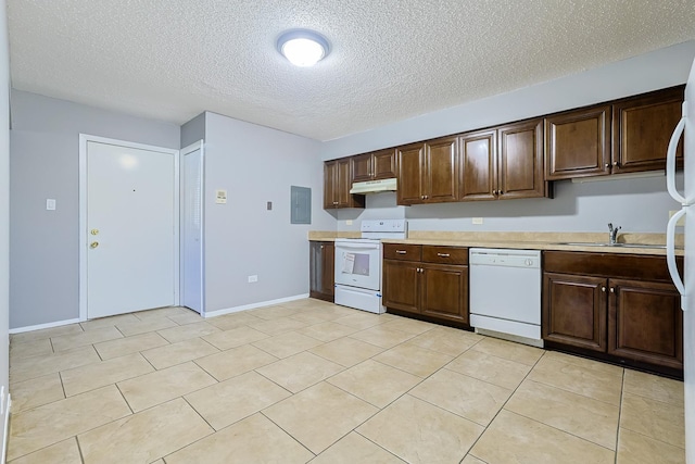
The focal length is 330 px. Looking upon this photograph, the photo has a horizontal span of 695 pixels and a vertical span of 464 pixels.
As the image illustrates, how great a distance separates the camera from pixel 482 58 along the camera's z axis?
2633mm

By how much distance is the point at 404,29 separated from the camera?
2.27m

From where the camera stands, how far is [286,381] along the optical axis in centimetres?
223

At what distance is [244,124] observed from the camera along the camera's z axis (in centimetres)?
416

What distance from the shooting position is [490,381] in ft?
7.34

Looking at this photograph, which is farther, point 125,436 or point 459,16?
point 459,16

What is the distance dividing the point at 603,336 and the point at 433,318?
4.91ft

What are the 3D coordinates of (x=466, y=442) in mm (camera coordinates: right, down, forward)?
(592, 1049, 1620)

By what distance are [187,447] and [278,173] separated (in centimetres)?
350

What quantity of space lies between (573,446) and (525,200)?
2.41 meters

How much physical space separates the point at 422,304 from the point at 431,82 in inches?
89.7

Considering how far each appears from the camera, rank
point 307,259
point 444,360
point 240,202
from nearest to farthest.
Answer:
point 444,360
point 240,202
point 307,259

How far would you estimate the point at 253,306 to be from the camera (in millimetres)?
4230

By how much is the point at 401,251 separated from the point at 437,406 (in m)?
2.05

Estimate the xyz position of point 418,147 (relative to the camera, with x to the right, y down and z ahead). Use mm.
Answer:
(865, -1031, 3957)

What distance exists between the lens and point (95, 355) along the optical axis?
266 centimetres

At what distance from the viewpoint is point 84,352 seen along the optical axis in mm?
2725

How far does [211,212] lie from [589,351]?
393 centimetres

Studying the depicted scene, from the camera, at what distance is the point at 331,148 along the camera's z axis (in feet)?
16.6

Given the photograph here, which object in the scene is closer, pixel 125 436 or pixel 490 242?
pixel 125 436

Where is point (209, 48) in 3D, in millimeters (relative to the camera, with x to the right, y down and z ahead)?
(-1060, -1405, 2490)

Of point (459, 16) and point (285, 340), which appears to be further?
point (285, 340)

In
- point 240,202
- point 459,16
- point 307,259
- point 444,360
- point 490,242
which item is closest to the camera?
point 459,16
